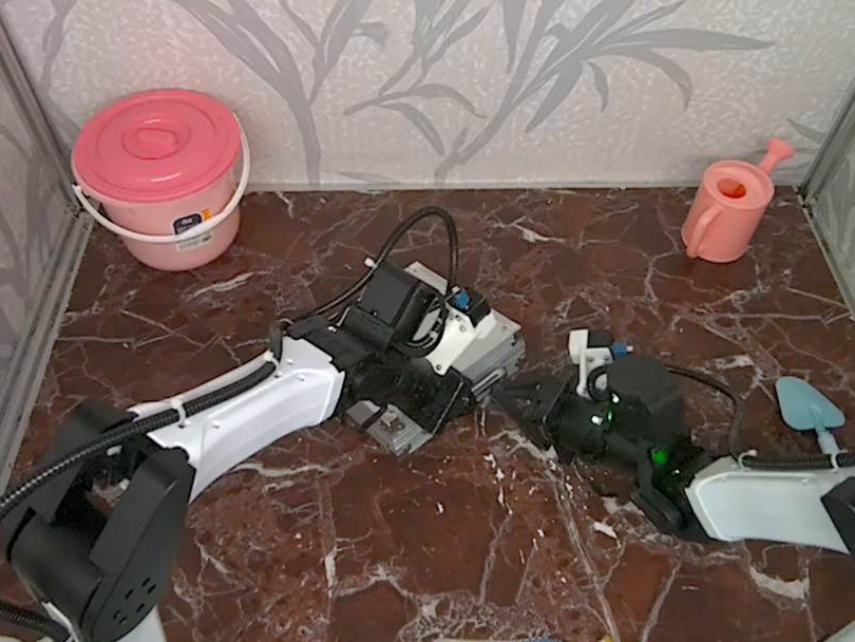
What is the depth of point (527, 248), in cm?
116.5
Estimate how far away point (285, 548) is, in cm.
87.7
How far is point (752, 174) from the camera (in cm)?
109.1
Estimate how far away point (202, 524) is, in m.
0.897
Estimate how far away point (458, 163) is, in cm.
124.3
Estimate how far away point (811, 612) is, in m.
0.834
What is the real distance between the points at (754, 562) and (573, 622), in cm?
21.8
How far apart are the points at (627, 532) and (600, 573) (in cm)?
6.0
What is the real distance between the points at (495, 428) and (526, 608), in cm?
21.4
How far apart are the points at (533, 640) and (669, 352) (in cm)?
42.2
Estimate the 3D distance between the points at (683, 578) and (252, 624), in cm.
47.2
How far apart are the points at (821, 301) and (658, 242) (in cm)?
23.7
